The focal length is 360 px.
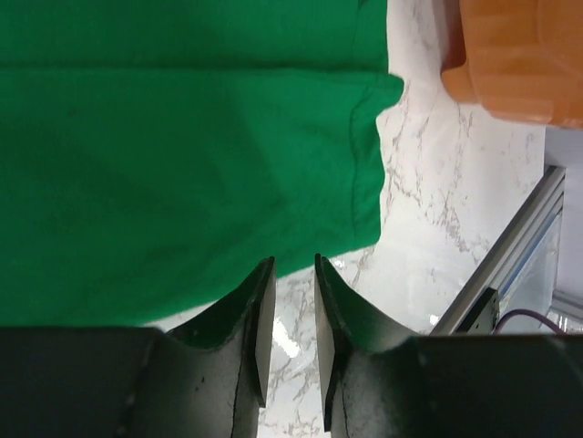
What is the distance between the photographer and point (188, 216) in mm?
147

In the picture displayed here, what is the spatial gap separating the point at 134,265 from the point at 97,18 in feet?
0.276

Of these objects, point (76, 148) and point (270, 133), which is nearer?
point (76, 148)

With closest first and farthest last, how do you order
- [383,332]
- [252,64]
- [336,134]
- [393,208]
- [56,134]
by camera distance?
1. [383,332]
2. [56,134]
3. [252,64]
4. [336,134]
5. [393,208]

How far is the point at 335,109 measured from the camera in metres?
0.177

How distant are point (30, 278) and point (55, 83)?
62 millimetres

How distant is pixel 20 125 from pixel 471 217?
0.337 meters

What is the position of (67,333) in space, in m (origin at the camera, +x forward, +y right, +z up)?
(0.034, -0.022, -0.011)

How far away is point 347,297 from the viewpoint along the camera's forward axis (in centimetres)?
9.9

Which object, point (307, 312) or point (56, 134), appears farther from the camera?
point (307, 312)

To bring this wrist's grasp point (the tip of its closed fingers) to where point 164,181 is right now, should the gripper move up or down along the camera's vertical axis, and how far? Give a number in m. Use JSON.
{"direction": "up", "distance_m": 0.034}

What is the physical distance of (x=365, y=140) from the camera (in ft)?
0.633

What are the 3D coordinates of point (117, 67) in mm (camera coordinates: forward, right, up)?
(116, -59, 50)

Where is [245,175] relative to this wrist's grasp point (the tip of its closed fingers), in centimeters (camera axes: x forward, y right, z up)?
(1.1, -2.1, 3.9)

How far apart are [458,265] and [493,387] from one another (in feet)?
1.139

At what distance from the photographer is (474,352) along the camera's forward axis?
0.032 meters

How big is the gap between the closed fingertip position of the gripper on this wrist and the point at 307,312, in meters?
0.080

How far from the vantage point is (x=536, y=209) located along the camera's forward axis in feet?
1.465

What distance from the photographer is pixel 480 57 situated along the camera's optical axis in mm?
206

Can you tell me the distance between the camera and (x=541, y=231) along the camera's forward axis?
479 mm

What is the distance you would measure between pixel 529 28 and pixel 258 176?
0.154m

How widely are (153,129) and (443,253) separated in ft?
0.878

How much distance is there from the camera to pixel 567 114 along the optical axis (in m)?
0.196

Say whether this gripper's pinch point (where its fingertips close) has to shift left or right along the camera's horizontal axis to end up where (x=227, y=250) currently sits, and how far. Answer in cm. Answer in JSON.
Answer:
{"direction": "left", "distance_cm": 3.0}

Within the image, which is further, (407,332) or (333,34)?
(333,34)

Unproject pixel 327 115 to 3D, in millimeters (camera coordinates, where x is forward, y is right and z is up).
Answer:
(176, 15, 52)

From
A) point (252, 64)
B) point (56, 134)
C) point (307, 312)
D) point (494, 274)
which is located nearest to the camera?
point (56, 134)
